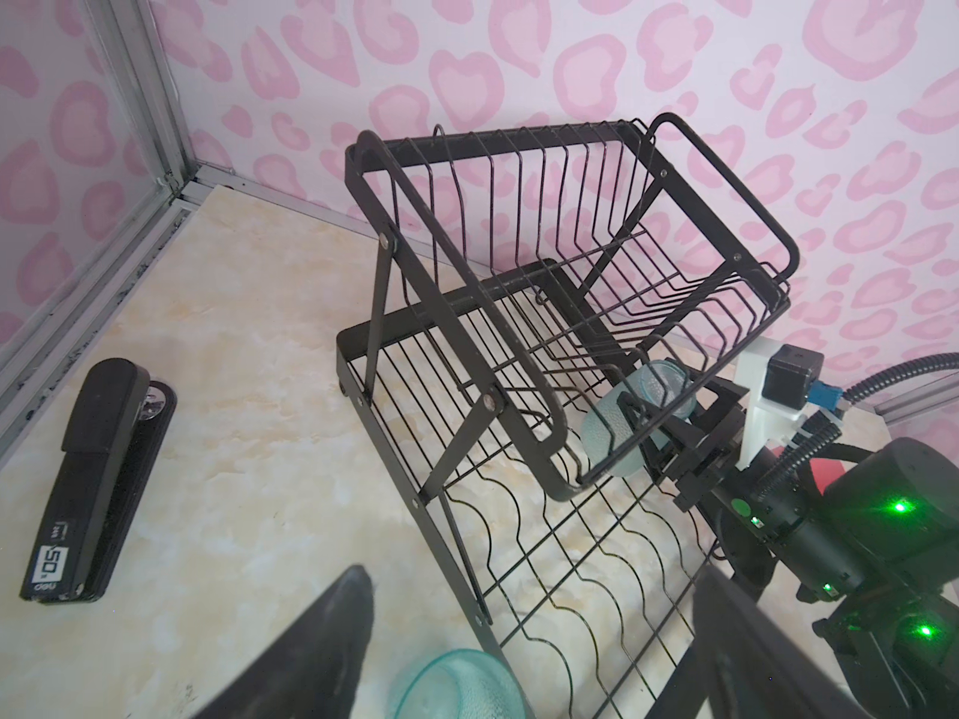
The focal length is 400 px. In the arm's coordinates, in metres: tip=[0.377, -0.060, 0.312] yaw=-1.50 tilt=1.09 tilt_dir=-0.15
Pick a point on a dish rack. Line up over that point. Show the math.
Dish rack: pixel (562, 290)
Spot straight below the gripper: (383, 630)
Error right in the image ≈ 0.149 m
Error up in the image ≈ 0.335 m
Image right, in the arm's axes = (cos(yaw), sin(yaw)) = (cos(-1.50), sin(-1.50)) = (0.071, -0.997)
Image up, in the arm's axes = (-sin(yaw), cos(yaw)) = (0.997, 0.071)
Move = error right × image right + error up × image up = 0.149 × (0.071, -0.997) + 0.335 × (0.997, 0.071) = (0.345, -0.125) m
Target = tip + move = (0.377, -0.060) + (0.345, -0.125) = (0.722, -0.185) m
Distance to move = √(0.345² + (-0.125)²) = 0.367 m
Lined up before moving (within 0.02 m)? 0.367 ≥ 0.02, so no
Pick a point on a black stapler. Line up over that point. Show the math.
Black stapler: pixel (122, 410)
Spot straight below the gripper: (383, 630)
Error right in the image ≈ -0.204 m
Error up in the image ≈ 0.121 m
Image right, in the arm's axes = (cos(yaw), sin(yaw)) = (cos(-1.50), sin(-1.50)) = (0.071, -0.997)
Image up, in the arm's axes = (-sin(yaw), cos(yaw)) = (0.997, 0.071)
Move = error right × image right + error up × image up = -0.204 × (0.071, -0.997) + 0.121 × (0.997, 0.071) = (0.106, 0.212) m
Target = tip + move = (0.377, -0.060) + (0.106, 0.212) = (0.483, 0.152) m
Distance to move = √(0.106² + 0.212²) = 0.237 m
Lined up before moving (within 0.02 m)? 0.237 ≥ 0.02, so no
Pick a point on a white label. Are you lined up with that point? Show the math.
White label: pixel (54, 570)
Spot straight below the gripper: (383, 630)
Error right in the image ≈ -0.206 m
Error up in the image ≈ 0.029 m
Image right, in the arm's axes = (cos(yaw), sin(yaw)) = (cos(-1.50), sin(-1.50)) = (0.071, -0.997)
Image up, in the arm's axes = (-sin(yaw), cos(yaw)) = (0.997, 0.071)
Move = error right × image right + error up × image up = -0.206 × (0.071, -0.997) + 0.029 × (0.997, 0.071) = (0.014, 0.207) m
Target = tip + move = (0.377, -0.060) + (0.014, 0.207) = (0.391, 0.147) m
Distance to move = √(0.014² + 0.207²) = 0.207 m
Lined up (within 0.02 m)? 0.207 ≥ 0.02, so no
